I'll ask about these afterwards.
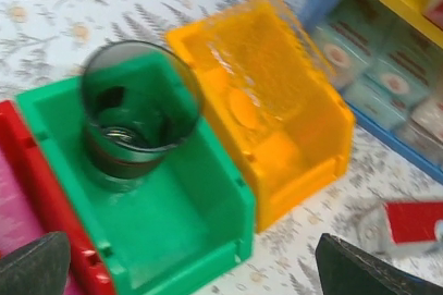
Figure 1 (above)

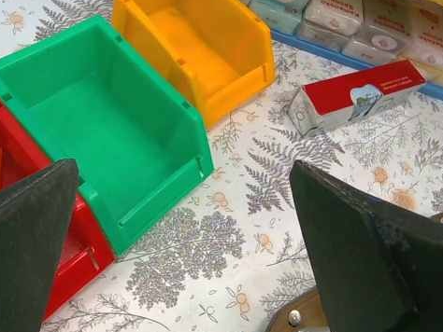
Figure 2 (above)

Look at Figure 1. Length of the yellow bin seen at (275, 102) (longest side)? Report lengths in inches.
~7.1 in
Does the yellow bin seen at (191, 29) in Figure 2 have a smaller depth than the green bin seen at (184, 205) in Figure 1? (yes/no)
No
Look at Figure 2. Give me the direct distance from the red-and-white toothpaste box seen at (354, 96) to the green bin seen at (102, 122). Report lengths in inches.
~11.4 in
